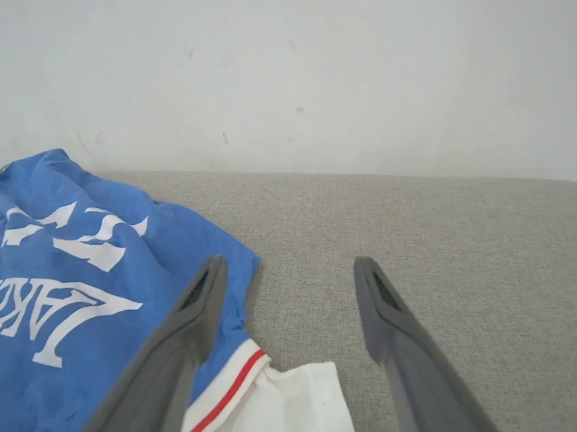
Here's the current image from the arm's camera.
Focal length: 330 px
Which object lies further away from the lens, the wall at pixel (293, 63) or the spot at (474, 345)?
wall at pixel (293, 63)
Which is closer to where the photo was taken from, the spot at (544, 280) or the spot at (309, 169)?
spot at (544, 280)
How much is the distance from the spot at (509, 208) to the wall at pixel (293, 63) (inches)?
13.3
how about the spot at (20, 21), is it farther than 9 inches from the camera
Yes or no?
Yes.
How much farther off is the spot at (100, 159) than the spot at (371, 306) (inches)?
21.1
